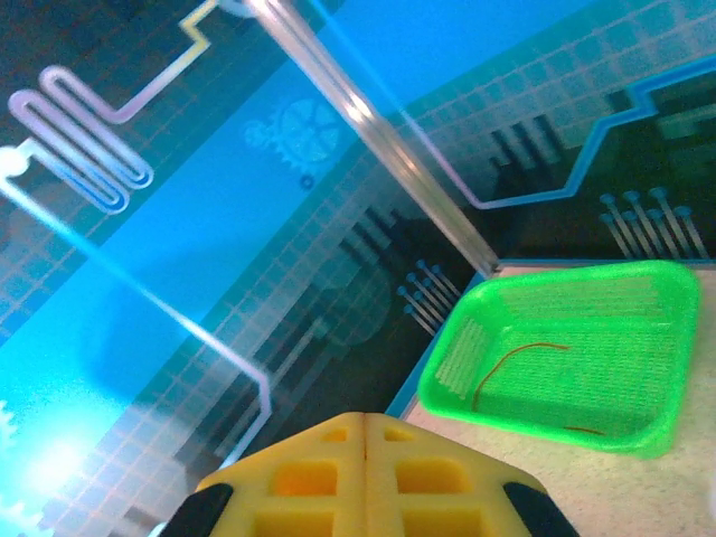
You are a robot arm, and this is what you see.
From where this photo was taken, how far away is the spot at pixel <298, 432>? Answer: ~32.2 inches
how much further back is the spot at pixel <309, 105> compared to the spot at pixel <125, 282> Answer: ~5.4 inches
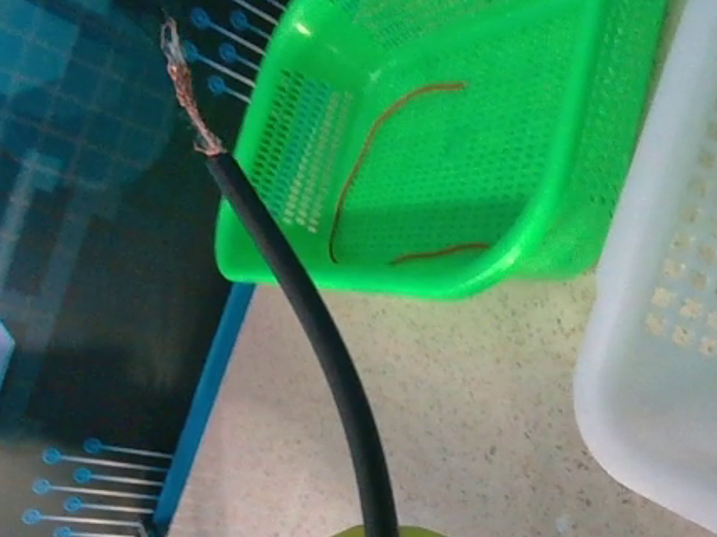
From where this photo was taken, how far away is the spot at pixel <506, 59>? Answer: ~18.8 inches
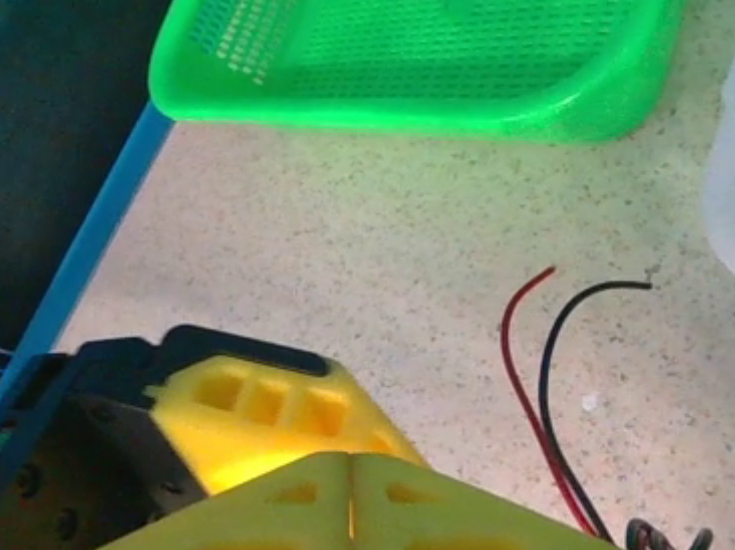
From where this photo was taken, how far away is the spot at pixel <398, 420>? Answer: ~17.3 inches
